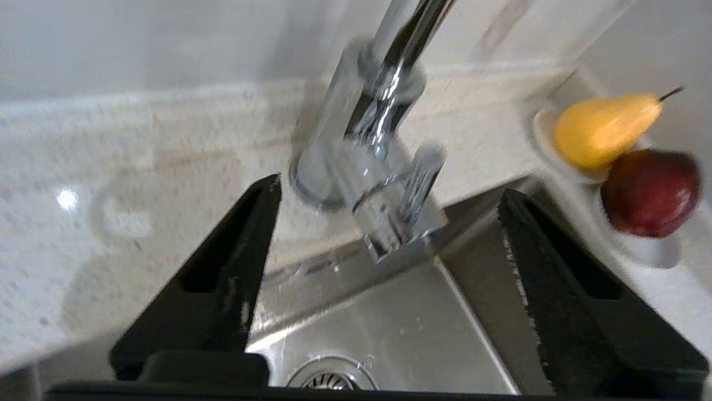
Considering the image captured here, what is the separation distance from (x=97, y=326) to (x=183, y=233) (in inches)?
2.59

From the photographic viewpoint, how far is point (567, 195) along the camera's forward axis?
0.401m

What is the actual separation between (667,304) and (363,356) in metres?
0.329

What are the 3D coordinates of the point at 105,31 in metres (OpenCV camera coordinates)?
(-0.126, -0.086, 0.177)

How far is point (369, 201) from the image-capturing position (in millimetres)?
206

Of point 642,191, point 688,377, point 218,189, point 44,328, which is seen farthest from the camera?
point 642,191

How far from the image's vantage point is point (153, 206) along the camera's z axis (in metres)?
0.225

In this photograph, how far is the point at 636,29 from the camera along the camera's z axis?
0.407m

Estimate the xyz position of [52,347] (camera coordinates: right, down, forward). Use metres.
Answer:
(-0.148, 0.069, 0.172)

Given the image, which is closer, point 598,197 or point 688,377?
point 688,377

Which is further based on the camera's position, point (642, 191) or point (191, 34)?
point (642, 191)

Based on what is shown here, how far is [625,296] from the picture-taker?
3.19 inches

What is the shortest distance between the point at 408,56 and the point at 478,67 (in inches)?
8.77

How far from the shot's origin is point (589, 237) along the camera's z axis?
1.270 feet

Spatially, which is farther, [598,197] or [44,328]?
[598,197]

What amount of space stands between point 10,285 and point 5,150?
0.071 metres

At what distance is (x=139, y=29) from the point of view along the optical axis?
18.4 centimetres

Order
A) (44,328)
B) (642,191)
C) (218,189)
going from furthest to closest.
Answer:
(642,191) → (218,189) → (44,328)

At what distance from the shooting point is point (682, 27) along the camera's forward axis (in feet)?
1.234

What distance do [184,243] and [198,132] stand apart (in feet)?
0.242

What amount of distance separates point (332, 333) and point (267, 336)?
0.080m

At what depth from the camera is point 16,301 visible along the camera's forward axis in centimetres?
17.6

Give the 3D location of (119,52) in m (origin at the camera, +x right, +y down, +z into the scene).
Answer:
(-0.126, -0.080, 0.189)
